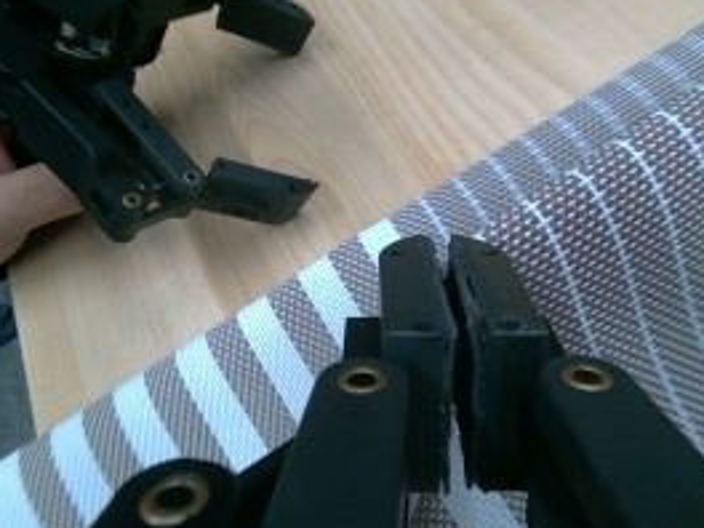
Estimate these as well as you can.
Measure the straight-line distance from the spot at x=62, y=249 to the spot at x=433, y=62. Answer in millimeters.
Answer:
185 millimeters.
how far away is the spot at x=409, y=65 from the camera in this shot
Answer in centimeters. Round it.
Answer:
25 centimeters.
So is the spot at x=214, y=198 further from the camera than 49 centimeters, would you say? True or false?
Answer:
False.
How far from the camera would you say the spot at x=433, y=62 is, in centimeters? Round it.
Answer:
25 centimeters.
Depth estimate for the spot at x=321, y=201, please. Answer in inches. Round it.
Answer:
9 inches.
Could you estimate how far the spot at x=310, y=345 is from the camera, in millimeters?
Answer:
178 millimeters.
